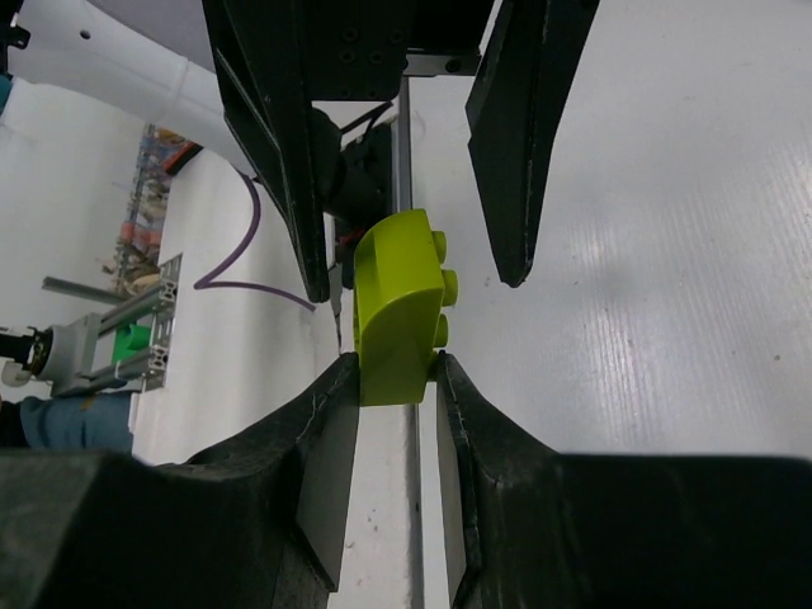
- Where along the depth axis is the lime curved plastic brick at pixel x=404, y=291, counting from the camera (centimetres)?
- Looks like 11.6 cm.
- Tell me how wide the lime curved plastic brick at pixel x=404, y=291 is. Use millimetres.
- roughly 22 mm
